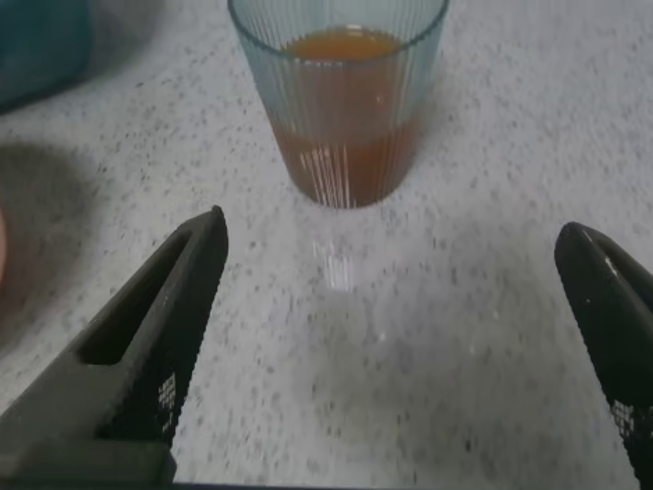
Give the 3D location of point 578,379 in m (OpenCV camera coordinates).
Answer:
(0.117, 0.062, 0.201)

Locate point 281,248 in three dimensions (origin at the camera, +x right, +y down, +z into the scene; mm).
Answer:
(-23, 2, 243)

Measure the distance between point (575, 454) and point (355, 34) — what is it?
0.216 m

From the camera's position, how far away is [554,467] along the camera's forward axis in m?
0.185

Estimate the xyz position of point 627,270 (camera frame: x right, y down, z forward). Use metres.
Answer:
(0.065, 0.006, 0.093)

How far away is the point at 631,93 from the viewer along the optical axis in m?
0.277

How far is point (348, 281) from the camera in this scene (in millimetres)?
232

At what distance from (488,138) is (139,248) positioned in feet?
0.687

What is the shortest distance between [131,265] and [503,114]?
0.234 meters

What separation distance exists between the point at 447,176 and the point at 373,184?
0.175ft

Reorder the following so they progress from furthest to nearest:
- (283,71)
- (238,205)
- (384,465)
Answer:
(238,205)
(384,465)
(283,71)

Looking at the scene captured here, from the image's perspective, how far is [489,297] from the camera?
0.222 metres

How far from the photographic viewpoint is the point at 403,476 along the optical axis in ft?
0.620

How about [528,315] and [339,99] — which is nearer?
[339,99]

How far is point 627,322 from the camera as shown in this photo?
8.6 centimetres

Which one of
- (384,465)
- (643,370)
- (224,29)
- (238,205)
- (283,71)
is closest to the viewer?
(643,370)

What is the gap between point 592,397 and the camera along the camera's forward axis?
19.7 centimetres

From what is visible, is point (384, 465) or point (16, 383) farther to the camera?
point (16, 383)

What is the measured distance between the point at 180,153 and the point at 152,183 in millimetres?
25

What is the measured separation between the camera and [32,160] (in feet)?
0.929

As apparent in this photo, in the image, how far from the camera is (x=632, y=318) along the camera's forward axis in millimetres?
84

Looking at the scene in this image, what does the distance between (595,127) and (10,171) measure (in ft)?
1.164

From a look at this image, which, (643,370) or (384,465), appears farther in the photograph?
(384,465)
